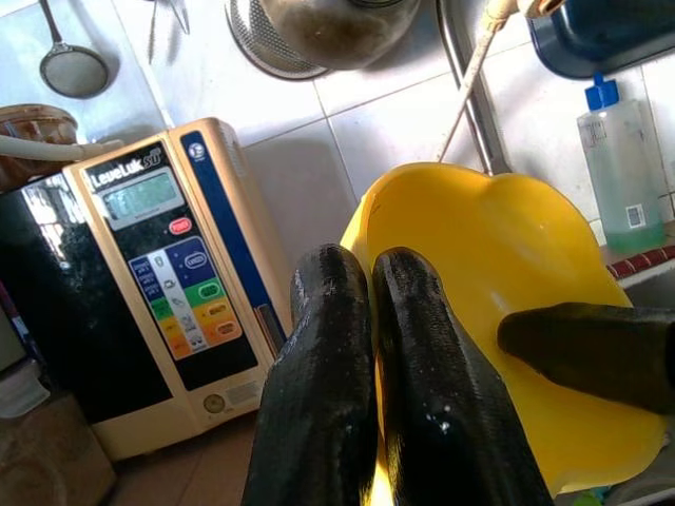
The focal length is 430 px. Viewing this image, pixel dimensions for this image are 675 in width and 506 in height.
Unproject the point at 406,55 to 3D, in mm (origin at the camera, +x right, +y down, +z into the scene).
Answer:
(82, -244, 517)

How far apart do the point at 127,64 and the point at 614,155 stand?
0.586 m

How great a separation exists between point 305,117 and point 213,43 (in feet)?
0.461

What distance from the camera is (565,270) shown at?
18.1 cm

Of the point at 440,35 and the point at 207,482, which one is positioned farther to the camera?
the point at 440,35

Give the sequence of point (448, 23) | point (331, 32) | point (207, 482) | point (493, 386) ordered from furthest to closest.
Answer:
point (448, 23) > point (331, 32) > point (207, 482) > point (493, 386)

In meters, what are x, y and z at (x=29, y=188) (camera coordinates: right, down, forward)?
(-0.270, -0.058, 0.368)

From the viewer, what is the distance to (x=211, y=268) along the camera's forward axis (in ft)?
1.250

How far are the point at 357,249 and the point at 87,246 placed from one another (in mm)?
346

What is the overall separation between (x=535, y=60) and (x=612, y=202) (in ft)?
0.651

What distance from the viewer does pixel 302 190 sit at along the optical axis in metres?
0.541

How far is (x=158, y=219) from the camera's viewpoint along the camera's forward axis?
373mm

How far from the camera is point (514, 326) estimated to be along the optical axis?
17.3 centimetres

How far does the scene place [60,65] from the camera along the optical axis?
19.44 inches

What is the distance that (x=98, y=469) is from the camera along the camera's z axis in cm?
37.6

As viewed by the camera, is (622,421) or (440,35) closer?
(622,421)

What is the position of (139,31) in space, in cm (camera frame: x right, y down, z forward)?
(-24.1, -27.1, 50.9)

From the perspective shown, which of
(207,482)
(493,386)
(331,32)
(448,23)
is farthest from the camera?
(448,23)

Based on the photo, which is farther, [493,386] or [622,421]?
[622,421]

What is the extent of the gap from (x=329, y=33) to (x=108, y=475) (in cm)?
46.8

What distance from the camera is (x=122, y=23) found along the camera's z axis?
1.664 ft

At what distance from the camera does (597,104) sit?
1.599 ft

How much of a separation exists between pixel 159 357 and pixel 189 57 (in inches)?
14.13
